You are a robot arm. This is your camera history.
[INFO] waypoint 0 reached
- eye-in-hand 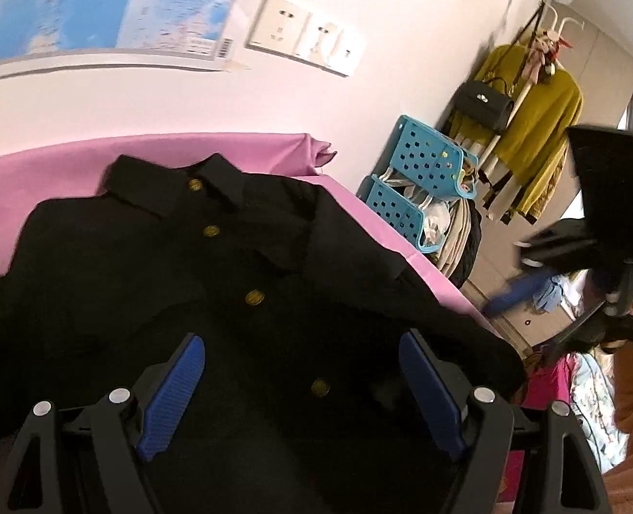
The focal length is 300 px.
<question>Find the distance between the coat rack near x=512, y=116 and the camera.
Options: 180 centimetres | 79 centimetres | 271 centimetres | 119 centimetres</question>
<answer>79 centimetres</answer>
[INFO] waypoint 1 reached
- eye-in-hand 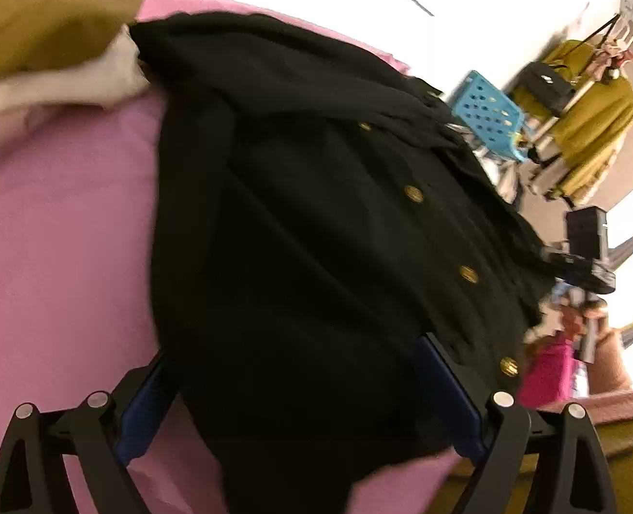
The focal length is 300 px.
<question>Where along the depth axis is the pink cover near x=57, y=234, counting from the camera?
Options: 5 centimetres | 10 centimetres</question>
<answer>10 centimetres</answer>
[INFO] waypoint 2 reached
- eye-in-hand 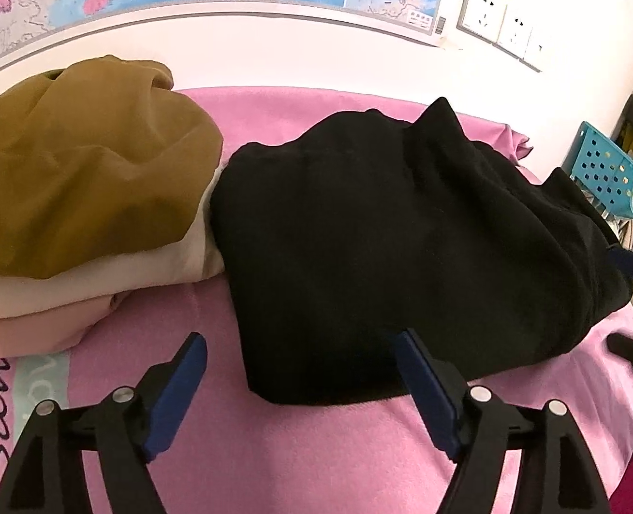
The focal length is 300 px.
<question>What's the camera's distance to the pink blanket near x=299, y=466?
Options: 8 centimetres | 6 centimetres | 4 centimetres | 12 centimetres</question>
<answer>12 centimetres</answer>
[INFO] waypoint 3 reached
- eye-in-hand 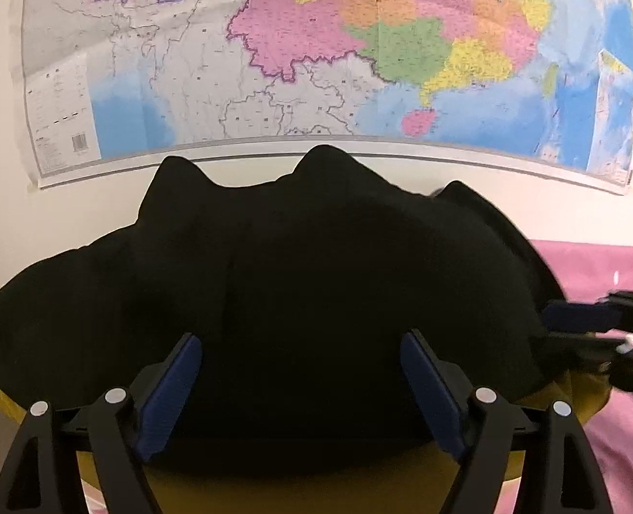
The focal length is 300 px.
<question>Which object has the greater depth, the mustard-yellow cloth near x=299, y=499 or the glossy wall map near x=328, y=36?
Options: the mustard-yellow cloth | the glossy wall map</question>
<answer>the glossy wall map</answer>
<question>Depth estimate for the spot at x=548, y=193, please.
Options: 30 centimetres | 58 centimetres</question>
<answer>30 centimetres</answer>
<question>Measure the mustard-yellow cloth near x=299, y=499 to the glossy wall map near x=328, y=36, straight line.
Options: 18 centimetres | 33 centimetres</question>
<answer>33 centimetres</answer>
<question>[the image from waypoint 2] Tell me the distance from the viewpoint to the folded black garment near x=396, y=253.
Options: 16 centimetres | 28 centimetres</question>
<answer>16 centimetres</answer>
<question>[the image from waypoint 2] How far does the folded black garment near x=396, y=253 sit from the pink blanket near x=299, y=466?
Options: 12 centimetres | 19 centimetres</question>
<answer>12 centimetres</answer>
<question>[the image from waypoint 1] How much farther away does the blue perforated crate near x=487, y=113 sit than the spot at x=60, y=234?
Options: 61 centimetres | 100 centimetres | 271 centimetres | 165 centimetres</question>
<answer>61 centimetres</answer>
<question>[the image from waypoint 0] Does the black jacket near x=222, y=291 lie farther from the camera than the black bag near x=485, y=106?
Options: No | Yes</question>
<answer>No</answer>
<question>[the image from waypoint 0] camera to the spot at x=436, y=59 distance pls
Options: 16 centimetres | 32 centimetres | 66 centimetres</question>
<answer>66 centimetres</answer>
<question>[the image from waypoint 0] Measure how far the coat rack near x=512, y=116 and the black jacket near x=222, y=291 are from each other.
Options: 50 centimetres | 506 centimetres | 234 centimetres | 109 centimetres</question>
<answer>109 centimetres</answer>
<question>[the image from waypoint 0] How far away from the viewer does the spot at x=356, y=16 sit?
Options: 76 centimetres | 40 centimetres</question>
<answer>40 centimetres</answer>
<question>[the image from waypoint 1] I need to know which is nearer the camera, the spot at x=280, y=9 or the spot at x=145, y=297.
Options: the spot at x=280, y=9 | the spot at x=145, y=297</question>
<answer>the spot at x=145, y=297</answer>
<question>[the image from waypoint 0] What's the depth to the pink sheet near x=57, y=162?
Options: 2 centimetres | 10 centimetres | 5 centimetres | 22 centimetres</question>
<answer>22 centimetres</answer>
